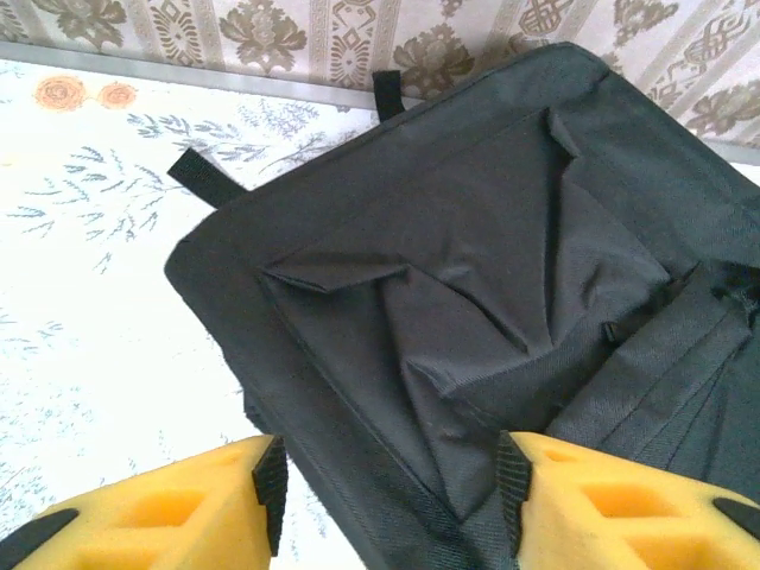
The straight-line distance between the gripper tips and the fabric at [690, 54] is 0.436 metres.
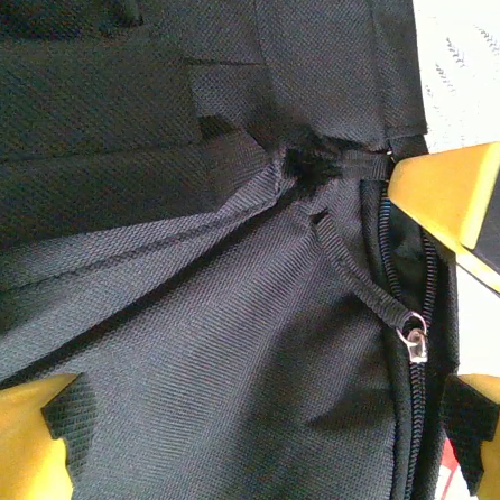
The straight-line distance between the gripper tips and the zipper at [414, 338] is 0.083 metres.
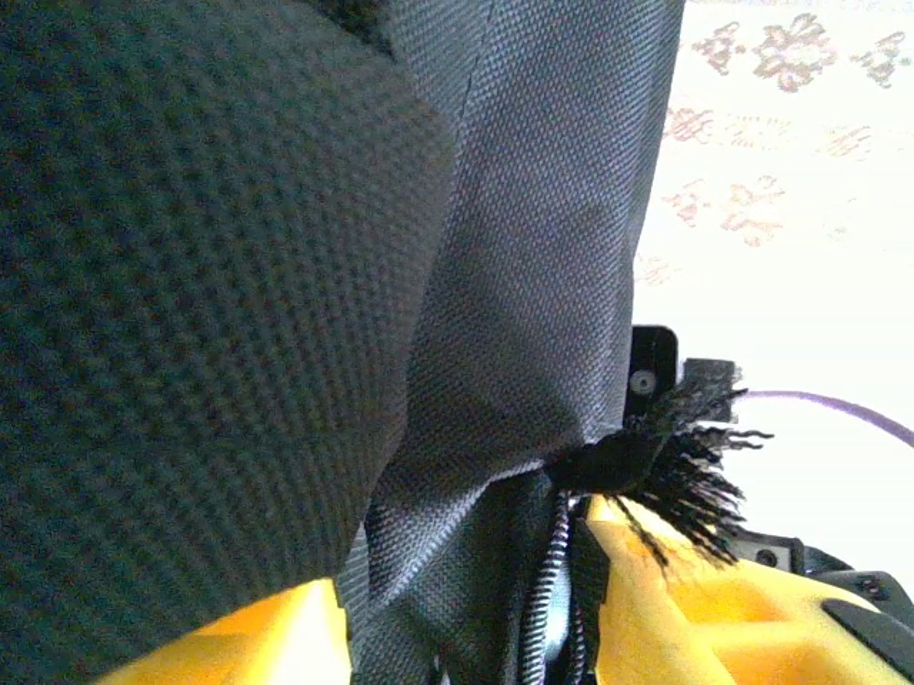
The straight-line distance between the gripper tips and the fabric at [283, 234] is 0.064 metres.
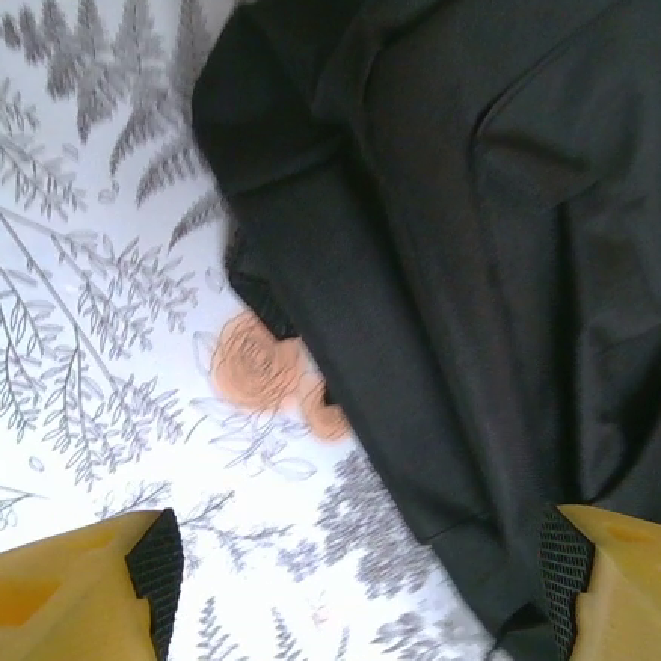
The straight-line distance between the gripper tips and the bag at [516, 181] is 0.116 metres.
